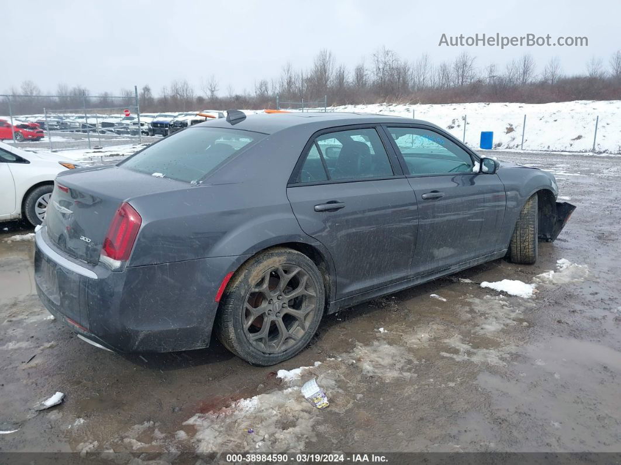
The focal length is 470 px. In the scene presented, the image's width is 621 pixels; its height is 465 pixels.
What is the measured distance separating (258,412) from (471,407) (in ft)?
3.92

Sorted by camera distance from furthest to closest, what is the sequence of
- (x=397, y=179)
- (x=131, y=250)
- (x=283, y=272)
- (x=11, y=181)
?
(x=11, y=181) → (x=397, y=179) → (x=283, y=272) → (x=131, y=250)

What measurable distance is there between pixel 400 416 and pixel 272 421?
0.70m

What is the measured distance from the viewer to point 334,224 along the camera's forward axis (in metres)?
3.17

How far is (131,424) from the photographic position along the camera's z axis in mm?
2498

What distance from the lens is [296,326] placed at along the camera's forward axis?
10.4 ft

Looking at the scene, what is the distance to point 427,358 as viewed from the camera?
3.20 m

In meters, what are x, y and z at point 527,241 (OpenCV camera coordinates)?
(2.26, 0.10, 4.91)

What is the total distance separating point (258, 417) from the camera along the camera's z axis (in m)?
2.55

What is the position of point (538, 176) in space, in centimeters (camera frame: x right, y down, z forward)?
(239, -59, 495)

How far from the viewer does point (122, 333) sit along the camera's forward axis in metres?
2.54

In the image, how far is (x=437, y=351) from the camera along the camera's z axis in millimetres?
3287

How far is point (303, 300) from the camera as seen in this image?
3.18 m

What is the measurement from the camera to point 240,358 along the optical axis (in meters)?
3.12

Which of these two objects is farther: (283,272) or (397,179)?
(397,179)

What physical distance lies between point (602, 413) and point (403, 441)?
1.18m

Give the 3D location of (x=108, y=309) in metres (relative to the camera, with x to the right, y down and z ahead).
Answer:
(-1.07, 0.41, 2.50)

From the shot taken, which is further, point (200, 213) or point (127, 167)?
point (127, 167)

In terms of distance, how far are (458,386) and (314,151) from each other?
5.87 ft

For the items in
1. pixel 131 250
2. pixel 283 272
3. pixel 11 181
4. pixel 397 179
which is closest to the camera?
pixel 131 250

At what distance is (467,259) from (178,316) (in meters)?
2.72

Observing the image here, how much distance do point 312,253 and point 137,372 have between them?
1.35 metres

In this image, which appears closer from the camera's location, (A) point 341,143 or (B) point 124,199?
(B) point 124,199
